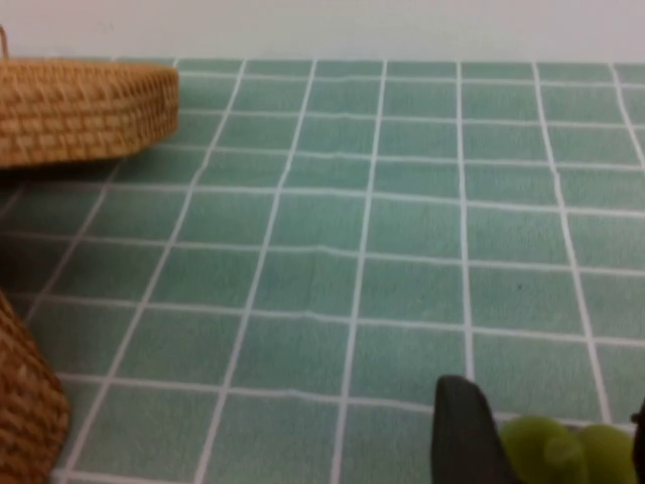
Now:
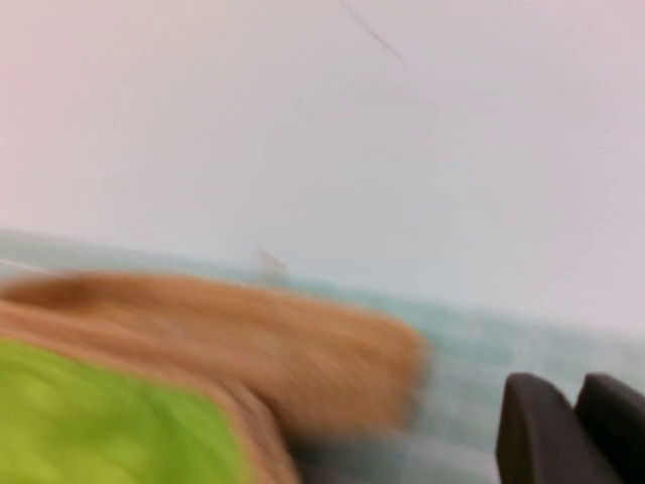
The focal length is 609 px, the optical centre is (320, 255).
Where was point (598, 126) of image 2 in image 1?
out of view
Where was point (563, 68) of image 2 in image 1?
out of view
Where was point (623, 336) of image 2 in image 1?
[416, 67]
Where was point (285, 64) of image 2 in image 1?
out of view
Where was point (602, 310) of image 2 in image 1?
[393, 40]
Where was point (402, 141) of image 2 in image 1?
out of view
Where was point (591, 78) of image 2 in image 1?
out of view
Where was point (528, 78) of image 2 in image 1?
out of view
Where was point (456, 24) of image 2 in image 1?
out of view
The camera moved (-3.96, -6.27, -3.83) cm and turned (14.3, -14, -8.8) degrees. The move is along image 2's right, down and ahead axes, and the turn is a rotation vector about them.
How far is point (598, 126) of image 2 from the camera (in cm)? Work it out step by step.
In image 1: out of view, so can't triangulate
Estimated depth ≈ 37.2 cm
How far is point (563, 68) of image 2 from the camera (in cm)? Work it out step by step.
In image 1: out of view, so can't triangulate
Estimated depth ≈ 36.0 cm
